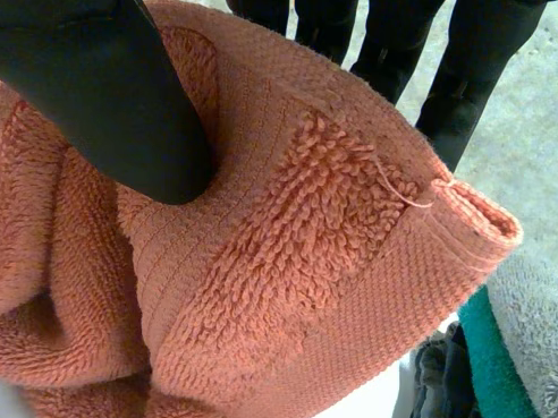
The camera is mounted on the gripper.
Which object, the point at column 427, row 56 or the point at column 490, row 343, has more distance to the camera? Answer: The point at column 427, row 56
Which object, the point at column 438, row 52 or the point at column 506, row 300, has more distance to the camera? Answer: The point at column 438, row 52
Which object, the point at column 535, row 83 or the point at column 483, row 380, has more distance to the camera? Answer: The point at column 535, row 83
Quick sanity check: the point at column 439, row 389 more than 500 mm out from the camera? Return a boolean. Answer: False
